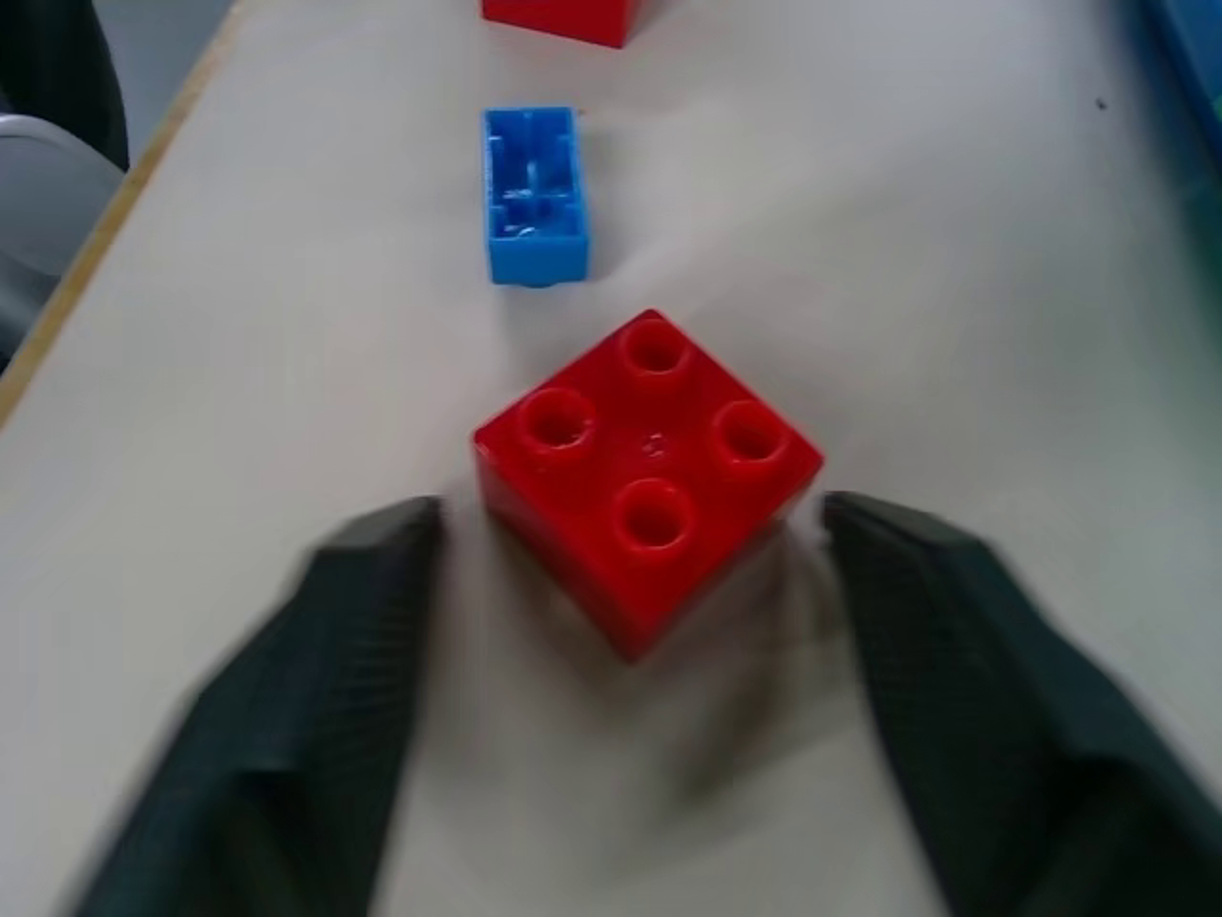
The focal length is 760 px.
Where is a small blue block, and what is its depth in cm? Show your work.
Position in the image: (537, 228)
Edge pixels: (534, 107), (538, 285)
Size in pixels = √((538 - 534)² + (285 - 107)²) = 178 px
True size ≈ 3.0 cm
Distance = focal length · true size / size in pixels = 760 · 3.0 / 178 = 12.8 cm
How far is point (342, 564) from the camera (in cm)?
8.2
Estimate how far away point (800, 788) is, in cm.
8.9
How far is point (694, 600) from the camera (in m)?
0.092
